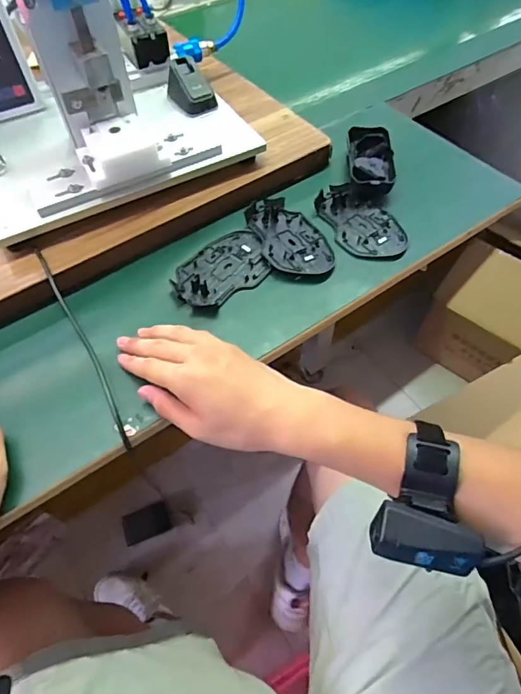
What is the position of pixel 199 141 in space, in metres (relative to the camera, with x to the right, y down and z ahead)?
(-0.067, -0.225, 0.508)

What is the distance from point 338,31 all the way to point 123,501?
1291mm

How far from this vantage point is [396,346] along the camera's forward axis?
1.271 metres

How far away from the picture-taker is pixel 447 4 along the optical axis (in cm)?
119.7

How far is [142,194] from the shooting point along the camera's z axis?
49.2cm

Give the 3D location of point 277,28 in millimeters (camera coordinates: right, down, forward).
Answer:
(43, -788, 1146)

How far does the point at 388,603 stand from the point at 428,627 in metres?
0.039

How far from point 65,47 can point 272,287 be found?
0.957 ft

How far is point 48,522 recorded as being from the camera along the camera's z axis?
1.066m

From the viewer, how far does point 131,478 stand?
1.098 metres

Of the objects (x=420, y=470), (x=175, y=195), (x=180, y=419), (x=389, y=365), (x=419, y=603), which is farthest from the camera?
(x=389, y=365)

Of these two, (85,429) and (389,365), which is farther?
(389,365)

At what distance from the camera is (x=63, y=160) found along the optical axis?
51.7cm

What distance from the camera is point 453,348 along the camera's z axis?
3.846 feet

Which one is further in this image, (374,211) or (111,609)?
(111,609)

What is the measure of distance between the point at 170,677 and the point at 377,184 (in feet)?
1.838

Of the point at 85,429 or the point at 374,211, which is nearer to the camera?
the point at 85,429

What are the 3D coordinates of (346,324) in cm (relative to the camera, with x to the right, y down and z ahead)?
(24.0, -6.3, 129.5)

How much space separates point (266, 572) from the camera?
1012 mm

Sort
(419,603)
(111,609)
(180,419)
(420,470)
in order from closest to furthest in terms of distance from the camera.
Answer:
(420,470), (180,419), (419,603), (111,609)

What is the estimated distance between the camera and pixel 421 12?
1188 millimetres

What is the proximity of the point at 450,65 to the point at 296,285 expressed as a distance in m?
0.485

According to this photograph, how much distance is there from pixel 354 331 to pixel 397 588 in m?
0.907
